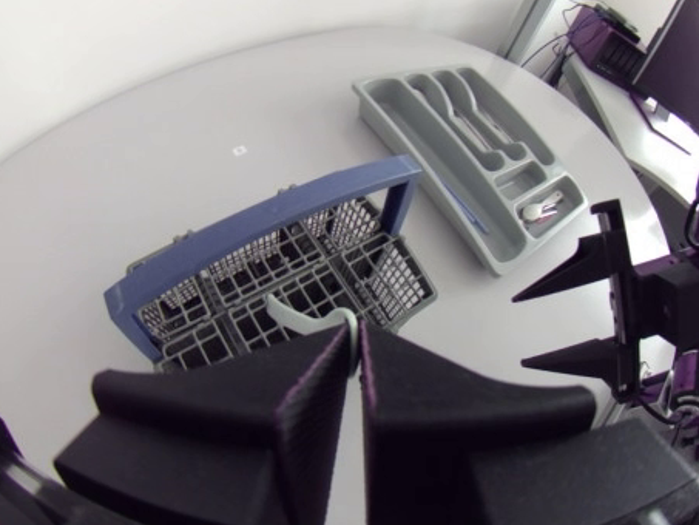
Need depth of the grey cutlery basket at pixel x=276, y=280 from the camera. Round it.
Roughly 10in from the viewpoint.
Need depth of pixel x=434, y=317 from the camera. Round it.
Roughly 16in from the viewpoint.
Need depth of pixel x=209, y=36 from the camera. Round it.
Roughly 21in from the viewpoint.
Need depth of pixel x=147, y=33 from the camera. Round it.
Roughly 17in from the viewpoint.
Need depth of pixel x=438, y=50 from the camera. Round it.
Roughly 28in from the viewpoint.
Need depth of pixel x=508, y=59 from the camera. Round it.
Roughly 30in from the viewpoint.
